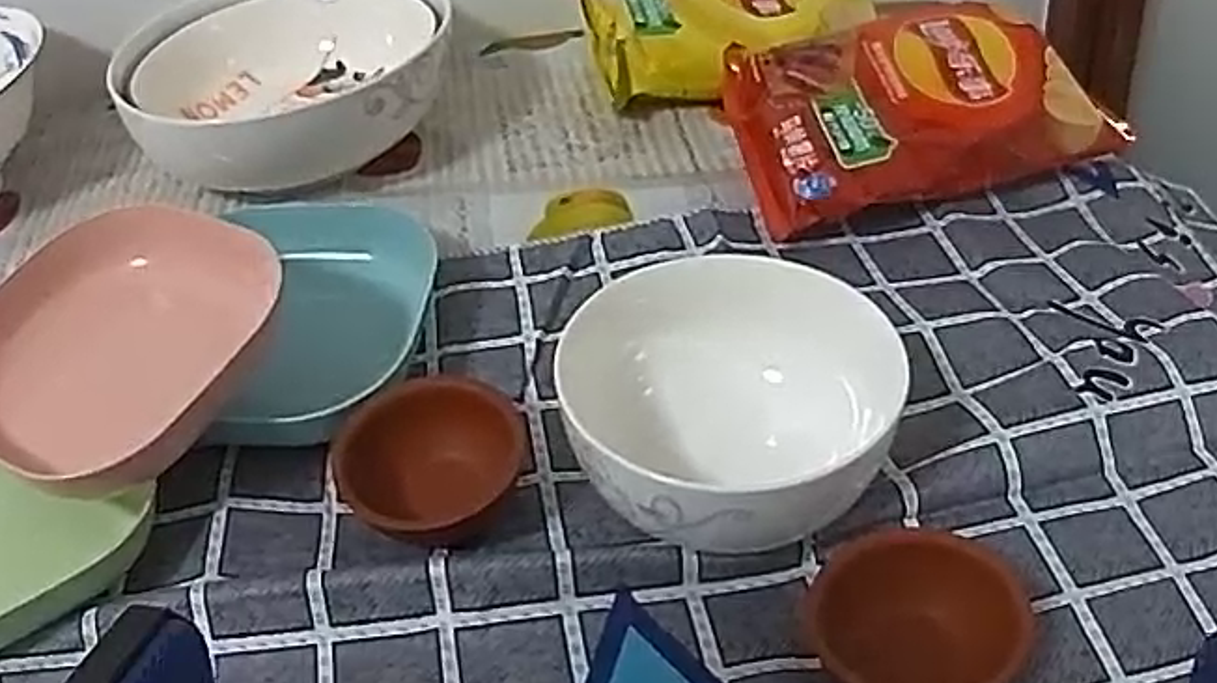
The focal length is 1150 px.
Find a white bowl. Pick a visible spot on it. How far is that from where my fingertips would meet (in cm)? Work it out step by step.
Where the fingertips would meet: pixel (714, 608), depth ≈ 12.9 cm
White bowl: pixel (727, 389), depth ≈ 44.0 cm
Forward = object depth - fingertip depth = 44.0 - 12.9 = 31.1 cm
Right of the fingertips ≈ 0.7 cm
Down from the fingertips ≈ 0.1 cm
Straight-line distance = sqrt(forward^2 + right^2 + down^2) = sqrt(31.1^2 + 0.7^2 + 0.1^2) = 31.1 cm
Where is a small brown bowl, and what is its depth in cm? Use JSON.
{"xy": [913, 616], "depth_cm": 36.4}
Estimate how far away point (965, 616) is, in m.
0.36
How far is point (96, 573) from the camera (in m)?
0.36
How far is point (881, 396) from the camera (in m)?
0.40
